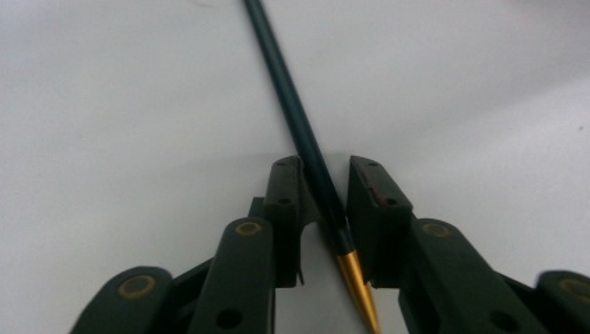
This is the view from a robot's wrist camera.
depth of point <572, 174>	10.8 cm
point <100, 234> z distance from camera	11.0 cm
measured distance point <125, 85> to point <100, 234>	5.5 cm
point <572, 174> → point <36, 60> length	19.2 cm
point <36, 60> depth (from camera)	10.2 cm
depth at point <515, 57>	10.2 cm
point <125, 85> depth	10.3 cm
